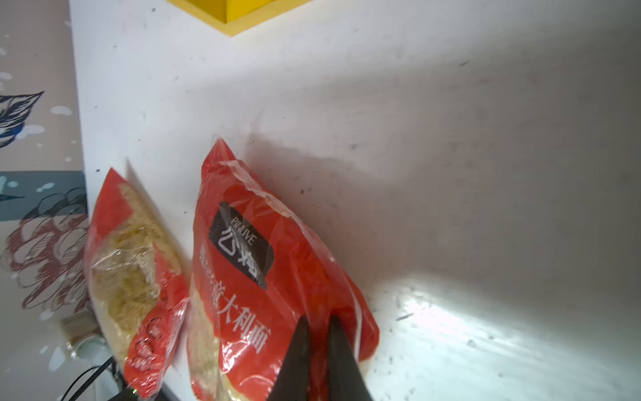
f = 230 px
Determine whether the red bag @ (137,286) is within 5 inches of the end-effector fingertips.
No
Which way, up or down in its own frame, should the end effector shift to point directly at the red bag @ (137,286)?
Down
